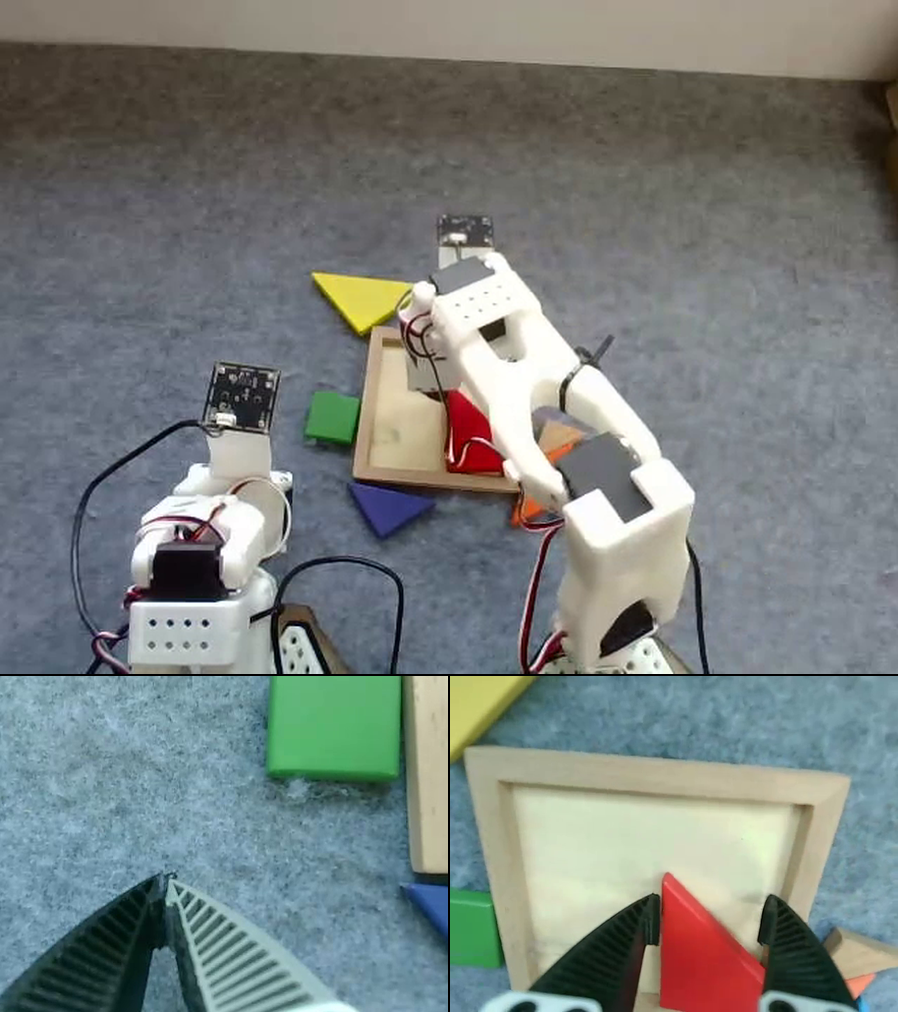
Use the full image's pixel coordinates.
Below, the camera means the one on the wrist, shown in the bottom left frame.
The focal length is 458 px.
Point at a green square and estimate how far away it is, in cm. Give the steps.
Location: (334, 714)
Endpoints: (269, 713), (401, 717)
Size in pixels = √((401 − 269)² + (717 − 713)²) = 132 px
Actual size ≈ 3.5 cm
Distance = focal length × actual size ÷ size in pixels = 458 × 3.5 ÷ 132 = 12.1 cm
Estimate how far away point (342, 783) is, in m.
0.130
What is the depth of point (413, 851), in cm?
12.4
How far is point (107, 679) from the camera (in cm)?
13.8
